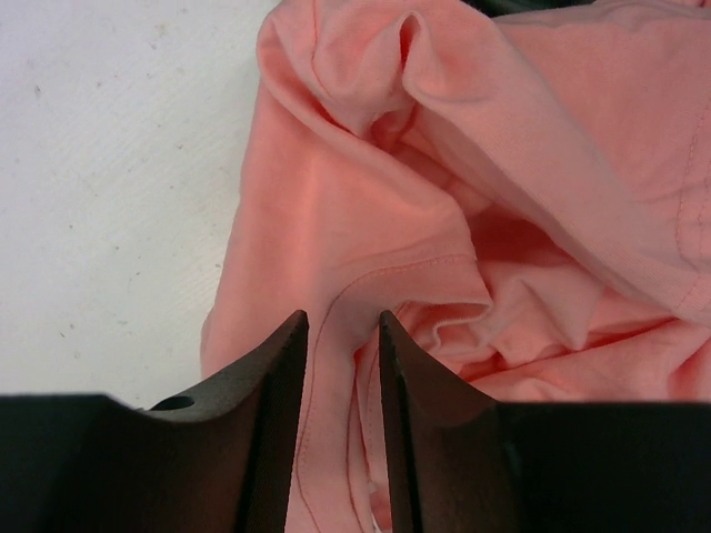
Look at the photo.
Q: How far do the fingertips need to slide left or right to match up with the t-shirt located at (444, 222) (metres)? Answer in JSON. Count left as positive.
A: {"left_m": -0.039}
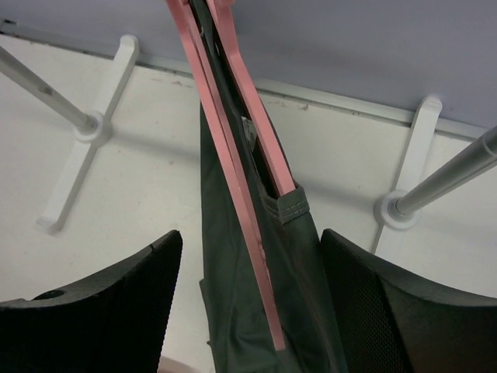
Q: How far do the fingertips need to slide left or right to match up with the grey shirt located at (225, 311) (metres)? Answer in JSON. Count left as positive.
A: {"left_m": 0.040}
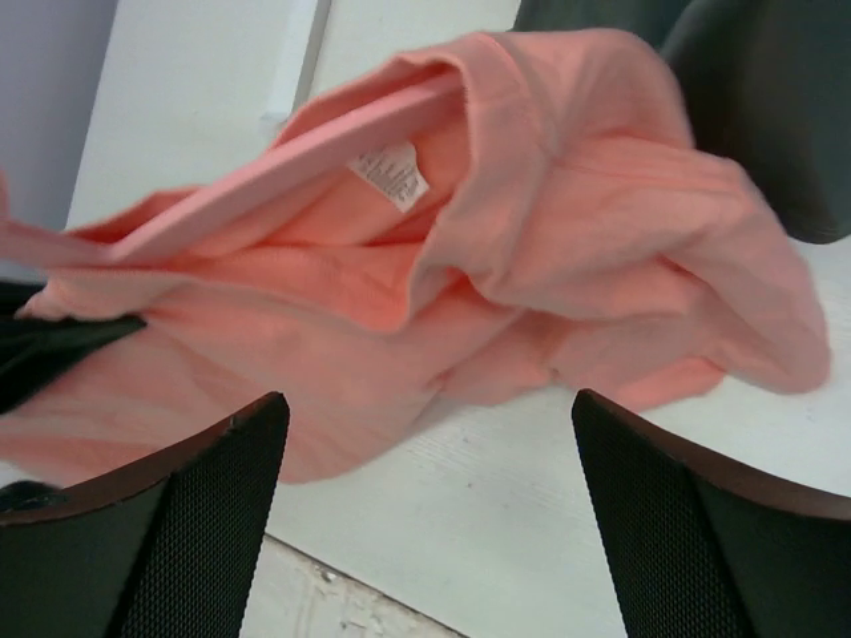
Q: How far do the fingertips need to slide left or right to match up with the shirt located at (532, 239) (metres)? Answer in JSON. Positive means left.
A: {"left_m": -0.042}
